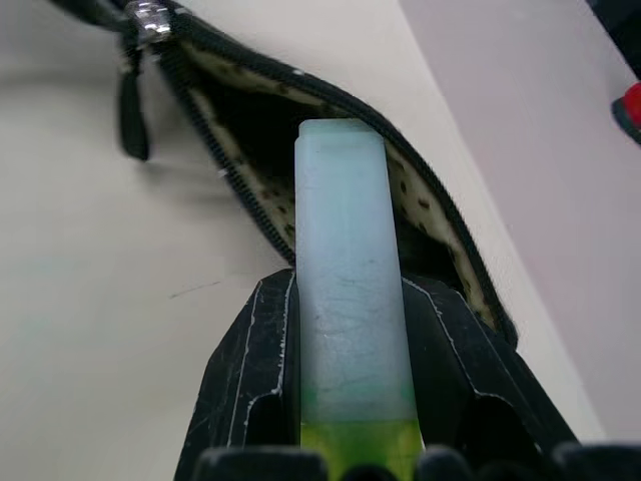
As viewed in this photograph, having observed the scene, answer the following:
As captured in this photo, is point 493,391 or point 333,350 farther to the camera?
point 333,350

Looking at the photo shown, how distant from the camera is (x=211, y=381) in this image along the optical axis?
6.1cm

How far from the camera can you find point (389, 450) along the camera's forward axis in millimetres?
73

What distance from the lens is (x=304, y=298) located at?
0.284ft

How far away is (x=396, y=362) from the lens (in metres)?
0.080

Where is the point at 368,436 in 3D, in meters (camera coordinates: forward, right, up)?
(0.074, 0.010, -0.037)

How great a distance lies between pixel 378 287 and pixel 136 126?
0.140 meters

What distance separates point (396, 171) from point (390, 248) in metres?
0.034

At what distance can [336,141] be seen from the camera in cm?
10.5

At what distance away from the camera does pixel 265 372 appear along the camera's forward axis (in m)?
0.060

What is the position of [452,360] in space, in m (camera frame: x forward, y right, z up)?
(0.063, 0.022, -0.019)

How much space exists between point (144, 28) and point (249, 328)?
11.2cm

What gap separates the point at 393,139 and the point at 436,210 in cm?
2.5

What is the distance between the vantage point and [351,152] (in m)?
0.104

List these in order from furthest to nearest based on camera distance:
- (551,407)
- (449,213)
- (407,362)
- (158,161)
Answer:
(158,161) > (449,213) > (407,362) > (551,407)

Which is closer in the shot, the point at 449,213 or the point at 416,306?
the point at 416,306

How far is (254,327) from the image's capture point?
6.9cm

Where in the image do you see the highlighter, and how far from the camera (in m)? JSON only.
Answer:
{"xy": [347, 291], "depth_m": 0.086}
